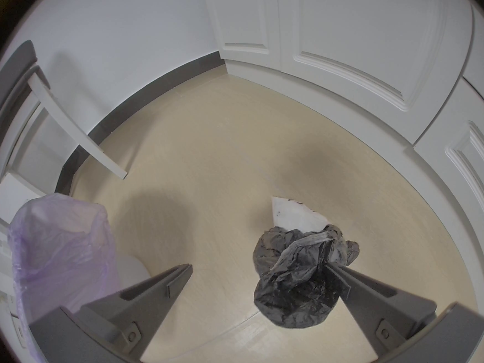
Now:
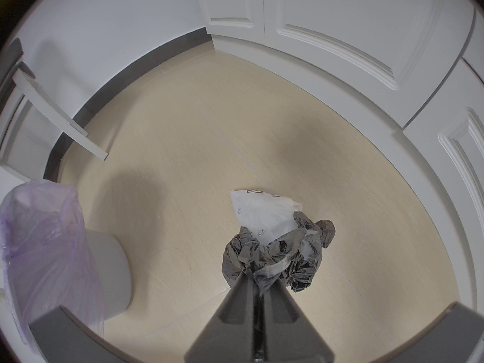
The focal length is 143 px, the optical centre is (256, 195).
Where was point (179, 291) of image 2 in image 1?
[212, 312]
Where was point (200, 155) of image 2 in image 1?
[228, 177]
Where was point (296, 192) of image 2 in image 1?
[323, 210]
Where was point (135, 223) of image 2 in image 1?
[161, 244]
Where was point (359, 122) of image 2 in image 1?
[372, 140]
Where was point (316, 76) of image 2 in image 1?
[330, 100]
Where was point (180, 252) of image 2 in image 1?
[213, 273]
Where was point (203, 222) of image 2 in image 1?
[236, 243]
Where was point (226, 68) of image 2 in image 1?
[241, 92]
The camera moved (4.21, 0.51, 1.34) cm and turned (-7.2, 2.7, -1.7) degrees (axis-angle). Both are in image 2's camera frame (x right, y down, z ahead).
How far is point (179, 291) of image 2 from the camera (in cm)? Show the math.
In image 1: (212, 312)
Lens distortion: too large to triangulate
Depth by eye ≈ 19.7 cm
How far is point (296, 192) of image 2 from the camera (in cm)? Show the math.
In image 1: (323, 210)
Lens distortion: too large to triangulate
Depth by eye ≈ 23.9 cm
